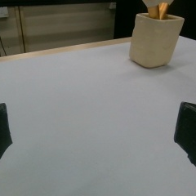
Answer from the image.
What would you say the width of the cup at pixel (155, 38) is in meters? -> 0.10
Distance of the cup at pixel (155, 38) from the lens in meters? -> 0.38
